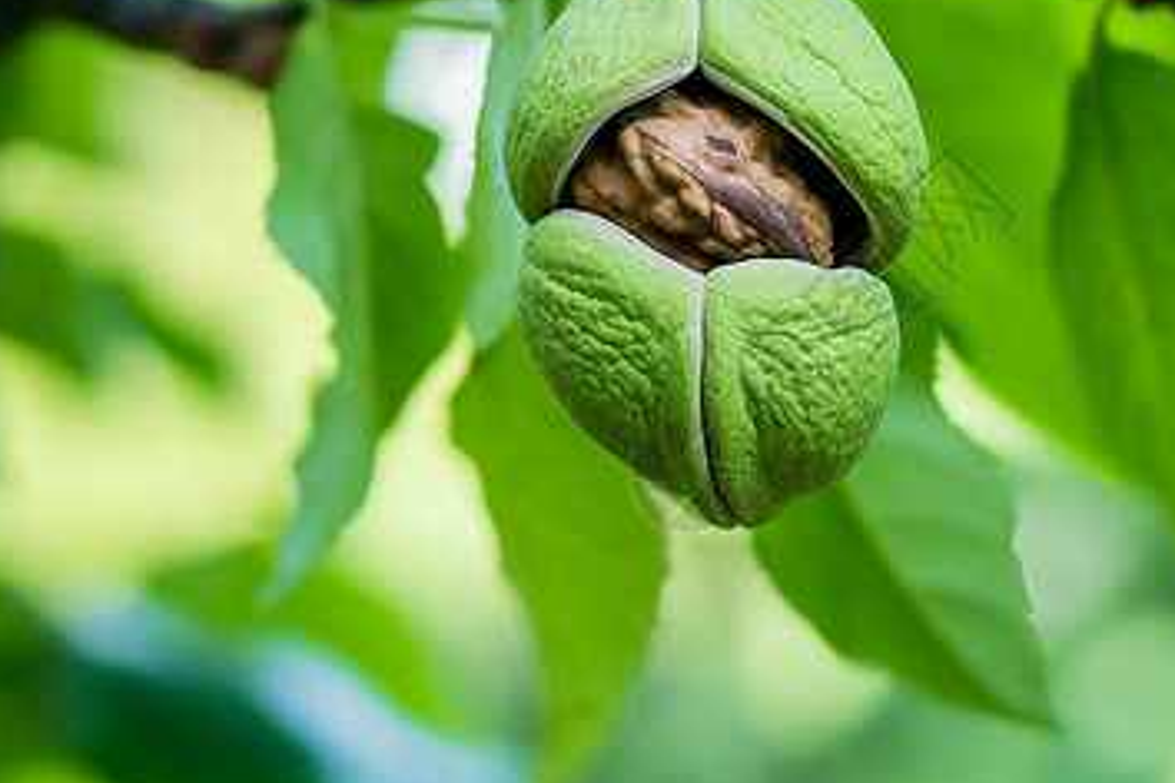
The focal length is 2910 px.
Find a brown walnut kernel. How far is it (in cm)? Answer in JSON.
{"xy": [705, 180], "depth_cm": 25.8}
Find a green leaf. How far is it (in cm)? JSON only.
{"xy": [360, 283], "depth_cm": 32.9}
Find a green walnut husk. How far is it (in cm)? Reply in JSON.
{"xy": [715, 326], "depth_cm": 25.3}
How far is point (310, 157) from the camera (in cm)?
33.1
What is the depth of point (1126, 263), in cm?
34.6
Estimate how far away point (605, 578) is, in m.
0.33
